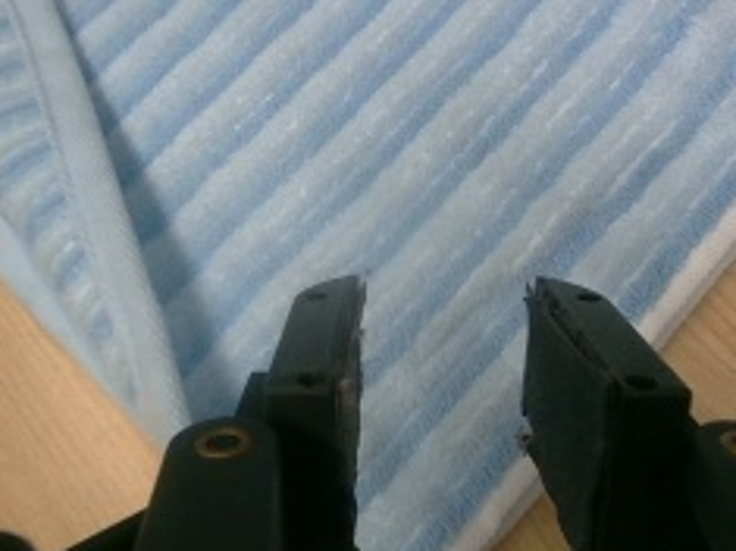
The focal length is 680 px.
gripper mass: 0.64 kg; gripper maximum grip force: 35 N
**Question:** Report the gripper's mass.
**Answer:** The gripper's mass is 0.64 kg.

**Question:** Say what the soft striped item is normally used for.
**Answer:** It is normally used for drying or wiping things.

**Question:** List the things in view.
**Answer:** striped towel, wooden surface, black gripper jaws

**Question:** Roughly how far is the flat towel near x=468, y=133 from point x=120, y=198 in the actual scene, in cm?
**Answer:** I get 10.1 cm.

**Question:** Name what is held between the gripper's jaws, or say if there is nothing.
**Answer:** nothing

